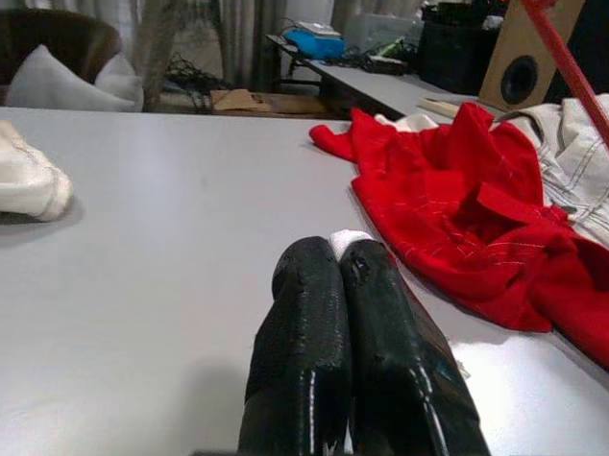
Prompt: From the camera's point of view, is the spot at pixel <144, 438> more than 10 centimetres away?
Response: Yes

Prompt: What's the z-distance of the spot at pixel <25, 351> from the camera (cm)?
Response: I'd say 22.1 centimetres.

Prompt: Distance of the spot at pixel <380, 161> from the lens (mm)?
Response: The camera is 530 millimetres from the spot at pixel <380, 161>.

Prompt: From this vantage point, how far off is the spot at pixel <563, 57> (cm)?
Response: Roughly 20.9 centimetres from the viewpoint.

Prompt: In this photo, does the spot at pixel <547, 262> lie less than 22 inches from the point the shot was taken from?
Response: Yes

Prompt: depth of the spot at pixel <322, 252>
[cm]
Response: The spot at pixel <322, 252> sits about 8.7 centimetres away.

